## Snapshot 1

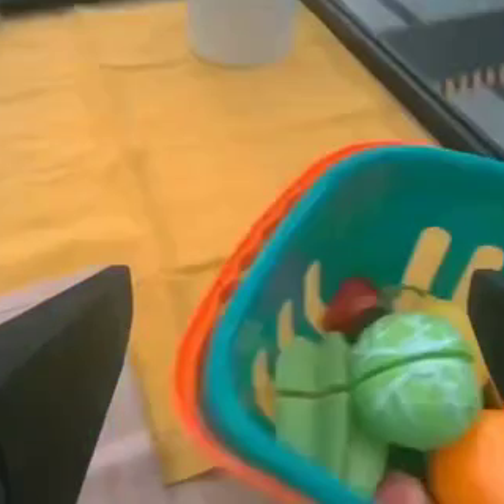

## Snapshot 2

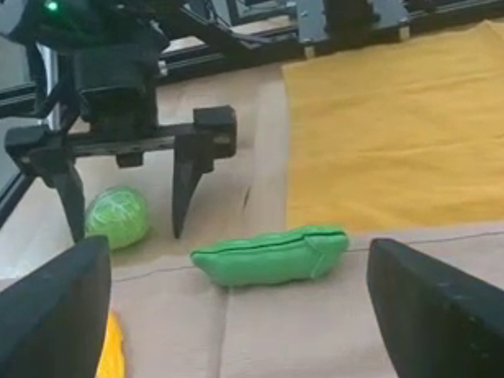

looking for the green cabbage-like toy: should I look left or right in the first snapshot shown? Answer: Right.
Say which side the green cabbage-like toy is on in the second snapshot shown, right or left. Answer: Left.
